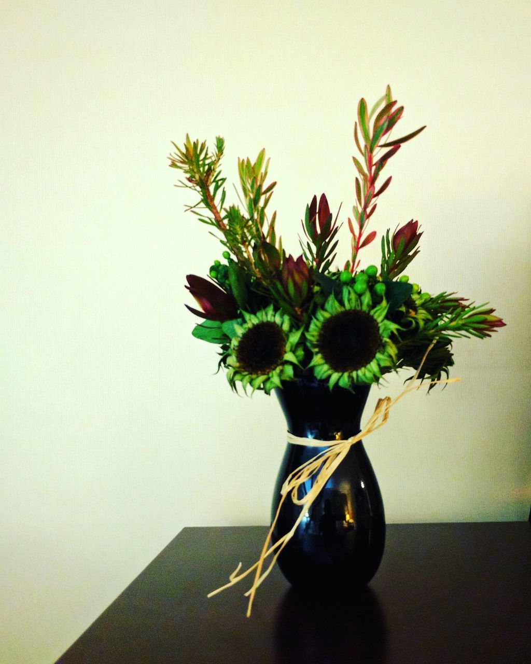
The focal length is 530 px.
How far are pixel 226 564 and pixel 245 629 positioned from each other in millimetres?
186

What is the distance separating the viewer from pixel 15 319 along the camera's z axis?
3.37ft

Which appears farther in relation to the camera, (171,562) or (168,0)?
(168,0)

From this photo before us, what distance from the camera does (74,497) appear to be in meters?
1.02

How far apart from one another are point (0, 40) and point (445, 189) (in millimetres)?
892

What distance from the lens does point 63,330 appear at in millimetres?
1017

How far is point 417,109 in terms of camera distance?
0.95 meters

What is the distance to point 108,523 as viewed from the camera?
3.33 feet

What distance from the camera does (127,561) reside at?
1014mm

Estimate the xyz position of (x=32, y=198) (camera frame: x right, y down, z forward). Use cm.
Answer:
(-45, -26, 103)

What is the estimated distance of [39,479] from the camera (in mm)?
1029

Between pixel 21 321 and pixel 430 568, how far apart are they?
2.71 feet

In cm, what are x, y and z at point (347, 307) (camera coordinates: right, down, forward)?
(8, -2, 54)

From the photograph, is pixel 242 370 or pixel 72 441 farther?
pixel 72 441

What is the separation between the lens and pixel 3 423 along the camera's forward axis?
3.39ft

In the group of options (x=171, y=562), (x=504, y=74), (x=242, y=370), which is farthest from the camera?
(x=504, y=74)

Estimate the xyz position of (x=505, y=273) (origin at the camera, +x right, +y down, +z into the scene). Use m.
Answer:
(0.42, -0.10, 0.93)

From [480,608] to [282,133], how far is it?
0.80 metres

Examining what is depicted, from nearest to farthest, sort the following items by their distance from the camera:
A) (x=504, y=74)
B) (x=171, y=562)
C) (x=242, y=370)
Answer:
1. (x=242, y=370)
2. (x=171, y=562)
3. (x=504, y=74)

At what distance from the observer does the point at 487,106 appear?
94cm

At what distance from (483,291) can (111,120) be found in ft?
2.47

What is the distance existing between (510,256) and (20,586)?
110 centimetres
